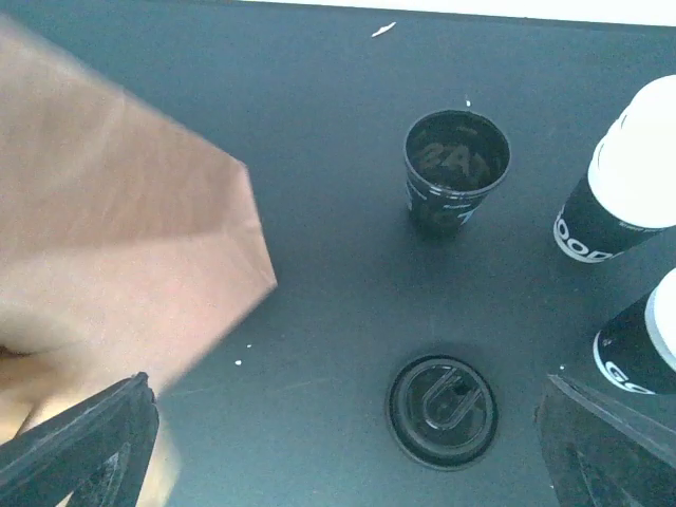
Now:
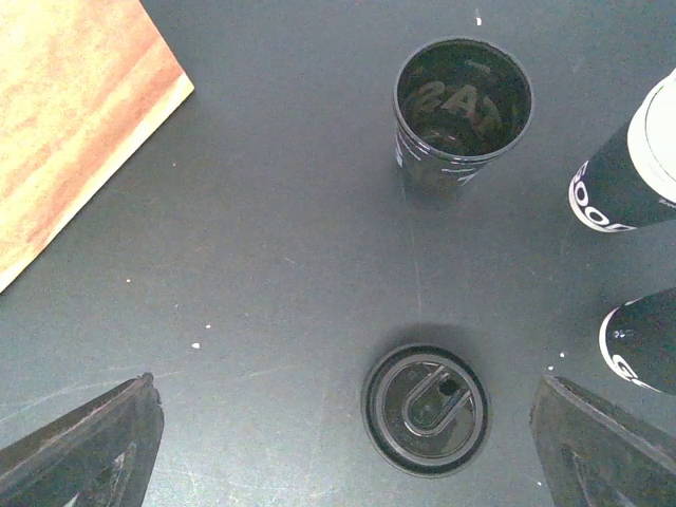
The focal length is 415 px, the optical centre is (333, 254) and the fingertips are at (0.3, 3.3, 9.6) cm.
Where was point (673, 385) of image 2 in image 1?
[662, 383]
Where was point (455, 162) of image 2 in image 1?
[454, 197]
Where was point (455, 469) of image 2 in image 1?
[471, 461]
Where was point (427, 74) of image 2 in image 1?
[428, 137]
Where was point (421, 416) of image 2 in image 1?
[439, 413]
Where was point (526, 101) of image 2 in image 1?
[506, 152]
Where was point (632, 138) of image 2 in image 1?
[591, 177]
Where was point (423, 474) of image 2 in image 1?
[442, 467]
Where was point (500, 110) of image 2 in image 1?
[487, 162]
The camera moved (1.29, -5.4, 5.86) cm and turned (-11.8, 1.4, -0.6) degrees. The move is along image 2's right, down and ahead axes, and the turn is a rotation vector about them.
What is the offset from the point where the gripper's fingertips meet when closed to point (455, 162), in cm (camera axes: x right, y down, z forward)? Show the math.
Match in image 1: (454, 197)
Lens distortion: small
With the camera's turn undone = (454, 197) rotated by (11.8, -1.4, 0.6) degrees = (450, 108)
Parallax in y = 108 - 162 = -54 px
Pixels from centre = 108 - 254 = -146 px
Depth = (focal length * move down - pixels from centre * move ahead) / parallax = (415 * (-5.4) - (-146) * 5.86) / (-54) = (-2241 - (-855.56)) / (-54) = -1385.44 / (-54) = 25.7 cm
Right of the camera = (x - centre x) * depth / focal length = (455 - 333) * 25.7 / 415 = 7.6 cm
Down from the camera = (y - centre y) * depth / focal length = (162 - 254) * 25.7 / 415 = -5.7 cm
From the fingertips = (right, down, depth) - fingertips = (7.6, -5.7, 25.7) - (0.3, 3.3, 9.6) = (7.3, -9.0, 16.1) cm
Between the fingers? no
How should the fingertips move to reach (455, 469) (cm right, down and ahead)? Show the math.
Match in image 1: (471, 461)
Lens distortion: small
With the camera's turn undone = (471, 461) rotated by (11.8, -1.4, 0.6) degrees = (448, 363)
Parallax in y = 363 - 469 = -106 px
Pixels from centre = 363 - 254 = 109 px
Depth = (focal length * move down - pixels from centre * move ahead) / parallax = (415 * (-5.4) - 109 * 5.86) / (-106) = (-2241 - 638.74) / (-106) = -2879.74 / (-106) = 27.2 cm
Right of the camera: about 8.1 cm
Down from the camera: about 14.2 cm
From the fingertips = (right, down, depth) - fingertips = (8.1, 14.2, 27.2) - (0.3, 3.3, 9.6) = (7.8, 10.9, 17.6) cm
Between the fingers? no
